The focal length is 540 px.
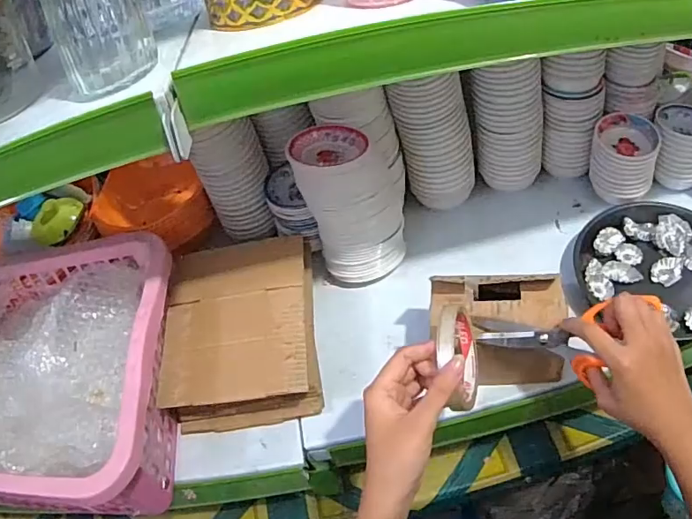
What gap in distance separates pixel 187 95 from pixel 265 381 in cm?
27.5

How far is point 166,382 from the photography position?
527 millimetres

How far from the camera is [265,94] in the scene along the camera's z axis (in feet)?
1.21

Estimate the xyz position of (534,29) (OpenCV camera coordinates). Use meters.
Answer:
(0.132, -0.166, 0.346)

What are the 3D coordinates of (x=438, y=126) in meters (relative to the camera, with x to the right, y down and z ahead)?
(0.108, -0.159, 0.626)

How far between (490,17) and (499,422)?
14.87 inches

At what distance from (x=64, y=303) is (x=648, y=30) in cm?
59.3

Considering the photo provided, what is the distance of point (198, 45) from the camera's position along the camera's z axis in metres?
0.39

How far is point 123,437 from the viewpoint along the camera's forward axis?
0.42m

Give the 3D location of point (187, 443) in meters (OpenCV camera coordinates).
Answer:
(-0.181, 0.204, 0.562)

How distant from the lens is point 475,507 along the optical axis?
796mm

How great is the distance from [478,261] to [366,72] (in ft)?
1.15

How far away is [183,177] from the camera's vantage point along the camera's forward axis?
786mm

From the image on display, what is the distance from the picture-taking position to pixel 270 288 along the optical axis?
0.59 m

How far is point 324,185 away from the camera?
0.59 metres

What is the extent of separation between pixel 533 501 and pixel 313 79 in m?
0.76

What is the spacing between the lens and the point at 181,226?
2.241 feet
